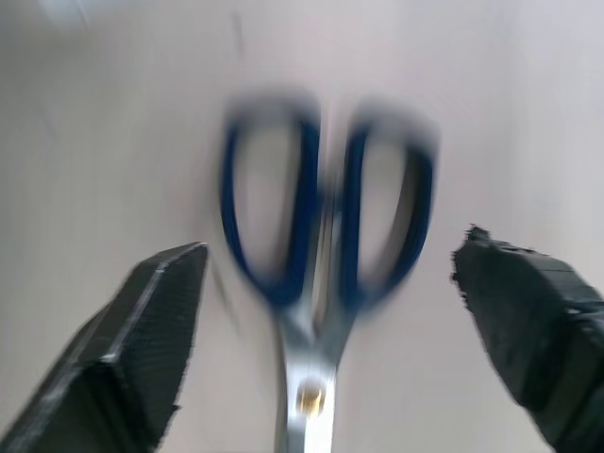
Out of the spot at pixel (366, 22) and the spot at pixel (315, 439), the one further from the camera is the spot at pixel (366, 22).
From the viewpoint of this photo, the spot at pixel (78, 333) is 6.3 centimeters away.
Depth comparison of the spot at pixel (341, 367) and the spot at pixel (527, 326): the farther is the spot at pixel (341, 367).
The segment joining the spot at pixel (273, 379) and the spot at pixel (315, 439) has a length of 2.7 centimeters.
As far as I can tell, the spot at pixel (432, 139) is 16.2 centimeters from the camera.
A straight line from the spot at pixel (527, 326) to the spot at pixel (78, 333) would be 8.2 centimeters long.
Looking through the camera, the spot at pixel (273, 379) is about 14.3 centimeters away.
